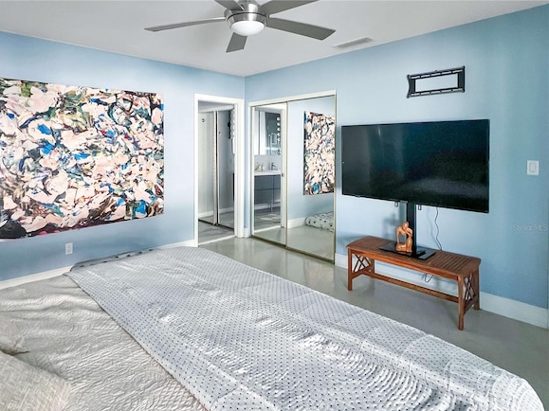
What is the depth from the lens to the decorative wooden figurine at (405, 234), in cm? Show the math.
Opposite edges: (405, 221), (405, 253)
Actual size parallel to the image plane ~ 30.1 cm
Apparent size = 253 - 221 = 32 px
Focal length ~ 380 px
Depth = focal length * actual size / apparent size = 380 * 30.1 / 32 = 357.4 cm
